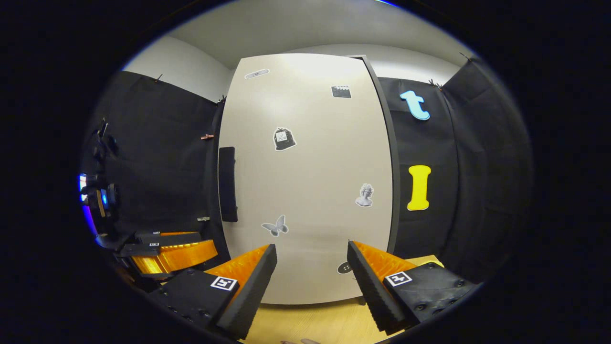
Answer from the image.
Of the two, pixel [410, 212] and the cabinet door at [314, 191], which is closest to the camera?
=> the cabinet door at [314, 191]
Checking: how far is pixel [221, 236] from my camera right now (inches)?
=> 37.1 in
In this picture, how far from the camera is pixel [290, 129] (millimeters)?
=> 321 mm
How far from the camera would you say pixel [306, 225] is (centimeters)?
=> 30.6 cm
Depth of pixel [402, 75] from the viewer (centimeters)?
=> 78.9 cm
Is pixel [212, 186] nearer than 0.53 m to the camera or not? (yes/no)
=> no
